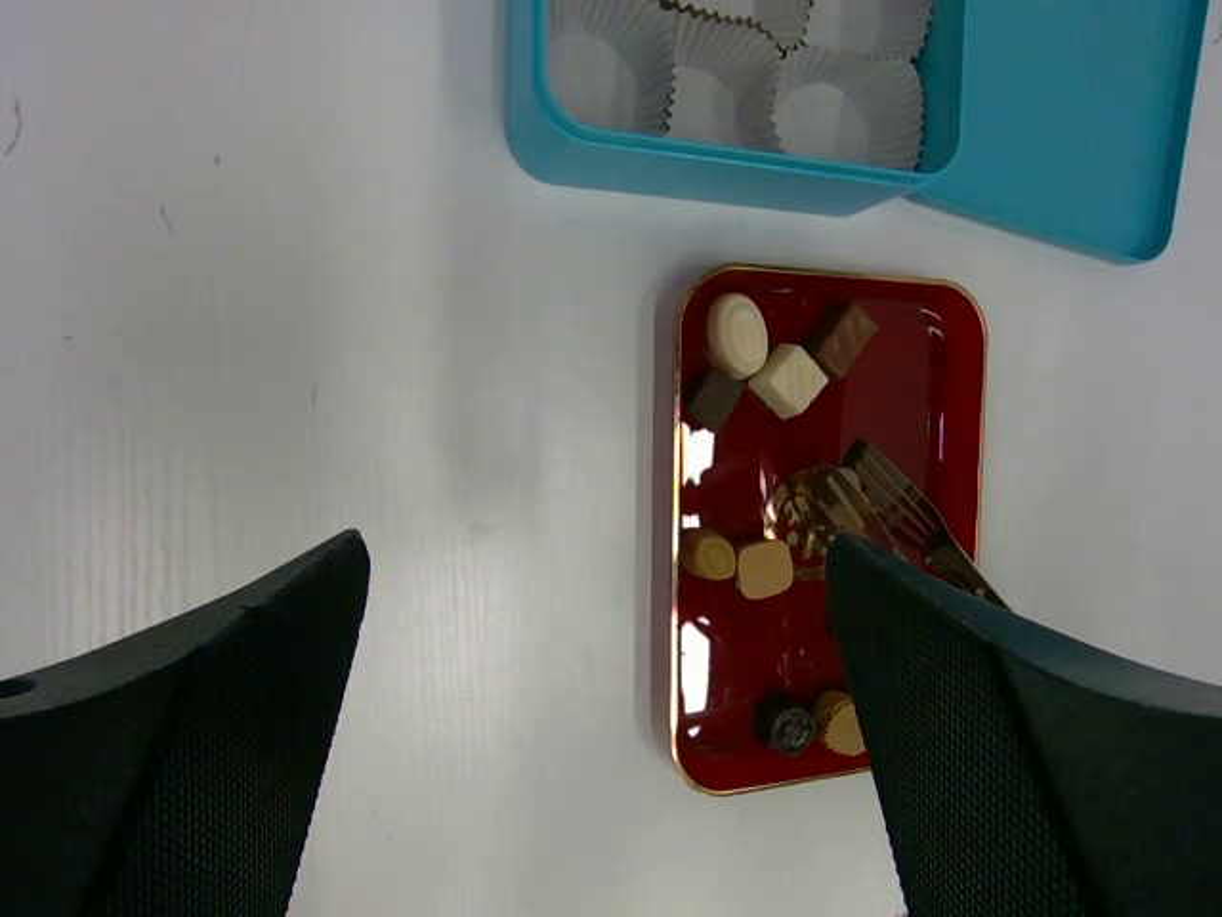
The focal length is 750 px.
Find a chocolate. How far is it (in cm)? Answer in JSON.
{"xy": [842, 335], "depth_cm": 34.7}
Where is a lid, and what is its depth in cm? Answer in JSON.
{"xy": [1079, 86], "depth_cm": 40.1}
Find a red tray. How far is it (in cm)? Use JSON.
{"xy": [909, 396], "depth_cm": 37.8}
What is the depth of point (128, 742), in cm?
7.4
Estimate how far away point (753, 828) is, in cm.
36.8
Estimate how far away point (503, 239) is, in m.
0.313
